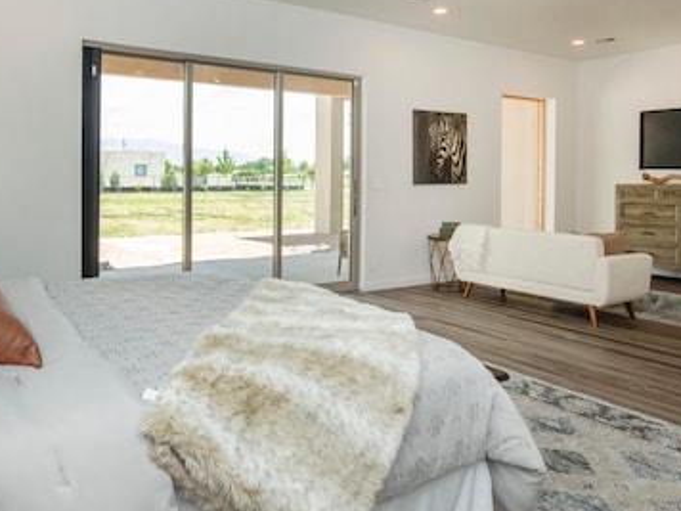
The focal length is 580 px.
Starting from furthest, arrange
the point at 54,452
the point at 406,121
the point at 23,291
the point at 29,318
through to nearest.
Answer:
the point at 406,121, the point at 23,291, the point at 29,318, the point at 54,452

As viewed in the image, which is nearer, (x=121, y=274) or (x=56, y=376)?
(x=56, y=376)

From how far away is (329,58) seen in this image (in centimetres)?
563

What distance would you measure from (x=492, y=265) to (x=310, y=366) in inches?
174

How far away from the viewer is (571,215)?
8.24m

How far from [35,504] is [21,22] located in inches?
154

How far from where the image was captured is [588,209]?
26.9ft

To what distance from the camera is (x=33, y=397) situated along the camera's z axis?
1.33 meters

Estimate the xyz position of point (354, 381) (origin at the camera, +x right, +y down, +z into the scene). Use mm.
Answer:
(30, 330, 1555)

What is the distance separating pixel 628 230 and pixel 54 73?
661 cm

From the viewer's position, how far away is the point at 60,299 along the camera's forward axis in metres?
2.53

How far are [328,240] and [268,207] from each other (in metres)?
0.78

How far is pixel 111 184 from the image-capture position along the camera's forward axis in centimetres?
445

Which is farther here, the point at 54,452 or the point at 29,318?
the point at 29,318

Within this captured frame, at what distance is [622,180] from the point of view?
7.88m

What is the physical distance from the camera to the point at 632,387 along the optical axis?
353cm

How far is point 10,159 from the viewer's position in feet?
12.7

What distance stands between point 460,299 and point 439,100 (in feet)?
7.40

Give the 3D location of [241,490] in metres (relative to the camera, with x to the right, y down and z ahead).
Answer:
(-0.21, 0.49, 1.23)

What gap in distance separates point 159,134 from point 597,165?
5956 mm

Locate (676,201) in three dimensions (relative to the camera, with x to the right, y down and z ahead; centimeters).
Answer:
(377, -63, 704)

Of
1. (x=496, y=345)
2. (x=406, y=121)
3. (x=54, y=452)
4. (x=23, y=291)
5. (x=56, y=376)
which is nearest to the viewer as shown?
(x=54, y=452)

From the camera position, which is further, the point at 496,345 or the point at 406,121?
the point at 406,121
